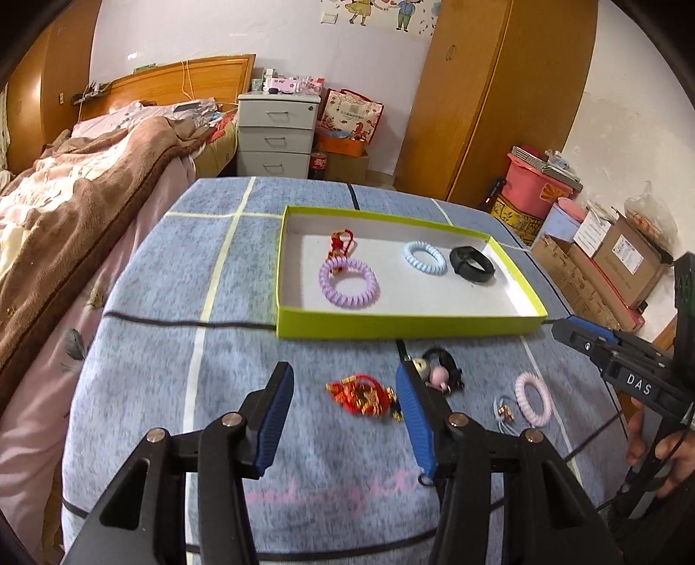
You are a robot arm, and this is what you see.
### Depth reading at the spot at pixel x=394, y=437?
Around 6.2 inches.

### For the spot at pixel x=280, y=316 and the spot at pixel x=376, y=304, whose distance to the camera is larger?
The spot at pixel x=376, y=304.

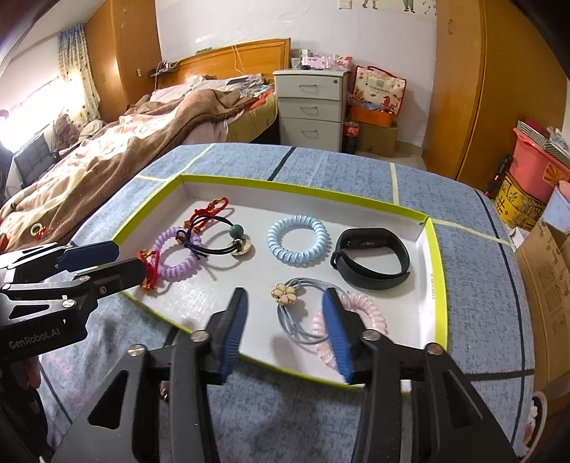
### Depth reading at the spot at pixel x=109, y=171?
Around 19.9 inches.

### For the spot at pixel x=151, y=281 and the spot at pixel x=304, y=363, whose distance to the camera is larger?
The spot at pixel x=151, y=281.

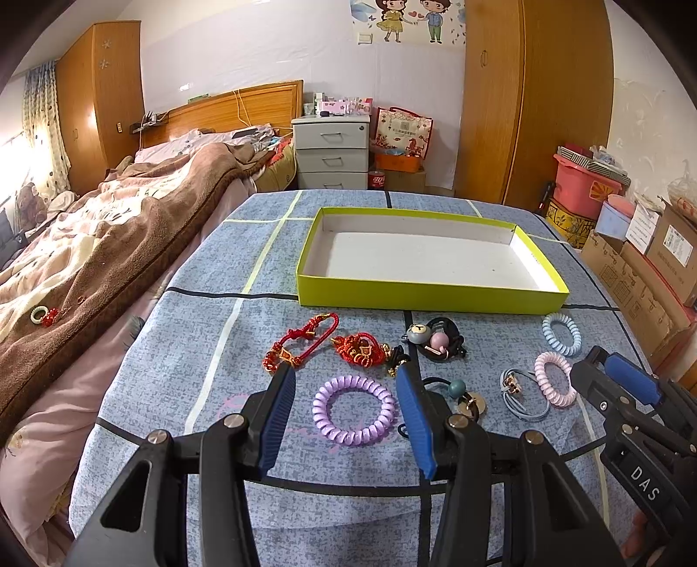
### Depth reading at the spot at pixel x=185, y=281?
Around 10.3 inches.

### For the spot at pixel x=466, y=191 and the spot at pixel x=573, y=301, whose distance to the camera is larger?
The spot at pixel x=466, y=191.

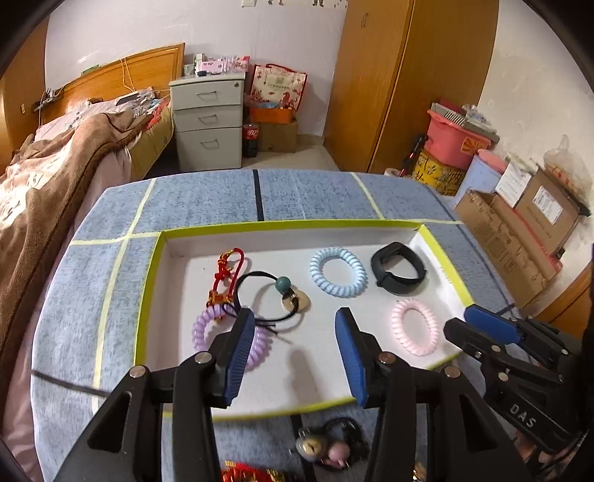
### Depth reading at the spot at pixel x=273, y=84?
Around 44.8 inches.

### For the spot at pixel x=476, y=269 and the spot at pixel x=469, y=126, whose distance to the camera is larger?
The spot at pixel x=469, y=126.

